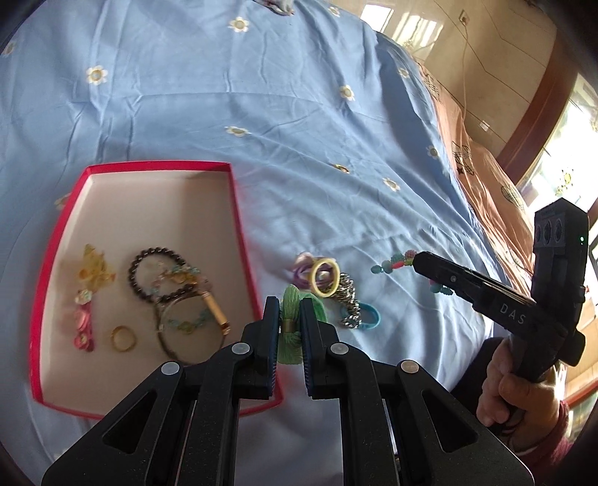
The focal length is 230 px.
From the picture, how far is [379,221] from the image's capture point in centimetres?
34.8

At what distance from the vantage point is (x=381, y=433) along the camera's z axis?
3.8cm

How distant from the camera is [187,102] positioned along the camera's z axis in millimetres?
359

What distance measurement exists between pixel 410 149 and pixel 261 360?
714 mm

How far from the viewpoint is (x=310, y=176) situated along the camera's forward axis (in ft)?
1.173

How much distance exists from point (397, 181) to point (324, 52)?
1.267ft

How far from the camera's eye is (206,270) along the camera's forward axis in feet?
0.710

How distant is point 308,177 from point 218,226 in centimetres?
17.1

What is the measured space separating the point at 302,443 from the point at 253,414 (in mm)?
47

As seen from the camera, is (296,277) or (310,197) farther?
(310,197)

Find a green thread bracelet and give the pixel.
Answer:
(293, 318)

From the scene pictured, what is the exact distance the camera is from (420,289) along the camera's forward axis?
0.932ft

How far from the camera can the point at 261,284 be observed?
0.739ft

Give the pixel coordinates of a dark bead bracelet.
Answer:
(150,273)

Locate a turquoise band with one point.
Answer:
(370, 316)

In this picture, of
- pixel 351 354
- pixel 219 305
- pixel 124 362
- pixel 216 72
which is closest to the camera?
pixel 351 354

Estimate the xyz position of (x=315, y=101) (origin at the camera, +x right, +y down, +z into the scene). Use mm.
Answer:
(66, -353, 479)

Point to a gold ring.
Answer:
(122, 338)

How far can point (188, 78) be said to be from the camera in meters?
0.344

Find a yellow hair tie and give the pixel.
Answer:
[325,279]

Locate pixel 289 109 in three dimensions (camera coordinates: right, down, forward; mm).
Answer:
(3, -305, 450)

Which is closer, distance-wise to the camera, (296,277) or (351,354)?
(351,354)

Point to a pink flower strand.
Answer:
[84, 325]
